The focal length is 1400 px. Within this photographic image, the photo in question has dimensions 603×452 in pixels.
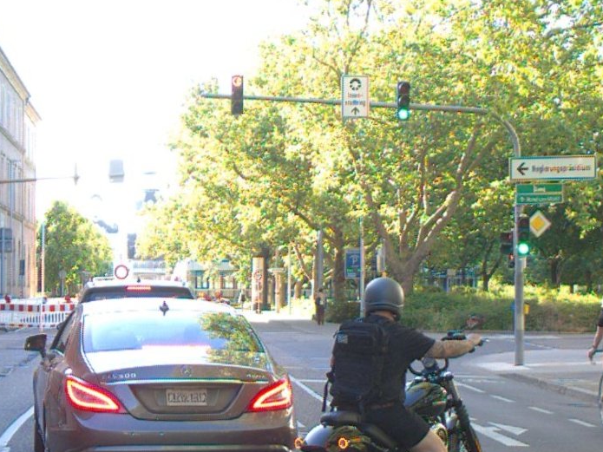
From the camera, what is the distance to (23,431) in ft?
49.9

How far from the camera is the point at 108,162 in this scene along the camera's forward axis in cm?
5168

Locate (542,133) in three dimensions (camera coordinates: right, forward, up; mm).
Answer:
(8608, 51392, 3163)

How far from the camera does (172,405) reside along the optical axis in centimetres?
958

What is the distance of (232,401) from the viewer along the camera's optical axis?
967 cm

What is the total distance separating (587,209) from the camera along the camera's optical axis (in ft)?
211

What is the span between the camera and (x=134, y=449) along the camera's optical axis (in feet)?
30.8

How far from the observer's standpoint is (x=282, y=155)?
230 ft

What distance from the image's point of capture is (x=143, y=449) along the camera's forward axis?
30.7 ft

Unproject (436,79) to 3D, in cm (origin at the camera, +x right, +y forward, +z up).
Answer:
(471, 4990, 489)

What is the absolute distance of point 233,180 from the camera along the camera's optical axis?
77234 mm
